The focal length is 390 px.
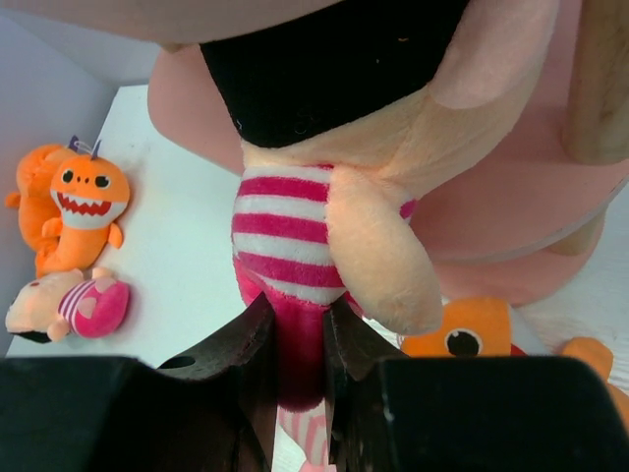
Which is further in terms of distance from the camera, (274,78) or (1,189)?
(1,189)

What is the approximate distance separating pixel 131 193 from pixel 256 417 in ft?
2.21

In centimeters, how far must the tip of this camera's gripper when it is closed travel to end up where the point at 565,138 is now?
13.3

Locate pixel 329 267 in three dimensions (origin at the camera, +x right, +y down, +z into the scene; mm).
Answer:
(4, 8, 105)

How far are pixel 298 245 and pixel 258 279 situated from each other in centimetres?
1.7

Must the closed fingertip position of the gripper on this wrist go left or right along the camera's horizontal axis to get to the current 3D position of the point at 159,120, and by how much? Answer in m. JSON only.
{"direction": "left", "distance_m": 0.135}

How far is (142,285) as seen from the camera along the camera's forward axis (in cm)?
57.9

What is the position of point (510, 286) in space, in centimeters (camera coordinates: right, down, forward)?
(16.1, 3.9, 32.0)

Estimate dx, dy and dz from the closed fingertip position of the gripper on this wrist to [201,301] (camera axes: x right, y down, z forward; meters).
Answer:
(-0.146, 0.063, 0.364)

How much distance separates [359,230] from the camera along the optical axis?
3.94 inches

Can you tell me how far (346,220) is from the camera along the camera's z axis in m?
0.10

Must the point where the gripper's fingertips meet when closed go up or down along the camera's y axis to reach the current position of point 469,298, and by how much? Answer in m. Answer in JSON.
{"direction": "down", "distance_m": 0.025}

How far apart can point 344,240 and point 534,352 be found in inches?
8.68

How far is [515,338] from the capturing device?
0.844 feet

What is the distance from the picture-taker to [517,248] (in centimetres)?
17.5

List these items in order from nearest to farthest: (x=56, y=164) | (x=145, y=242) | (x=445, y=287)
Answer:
(x=445, y=287)
(x=145, y=242)
(x=56, y=164)

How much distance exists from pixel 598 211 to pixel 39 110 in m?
0.88

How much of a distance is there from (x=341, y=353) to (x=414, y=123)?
58mm

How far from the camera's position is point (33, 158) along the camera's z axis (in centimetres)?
67.1

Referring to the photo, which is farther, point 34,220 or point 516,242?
point 34,220

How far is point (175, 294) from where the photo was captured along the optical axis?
1.773 feet

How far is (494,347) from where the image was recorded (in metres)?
0.25

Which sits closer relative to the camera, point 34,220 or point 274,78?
point 274,78

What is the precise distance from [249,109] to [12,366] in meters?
0.08

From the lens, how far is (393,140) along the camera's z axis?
0.10 meters

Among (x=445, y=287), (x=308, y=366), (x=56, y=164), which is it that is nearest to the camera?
(x=308, y=366)

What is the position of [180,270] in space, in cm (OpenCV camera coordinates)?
(-19.3, 4.5, 55.0)
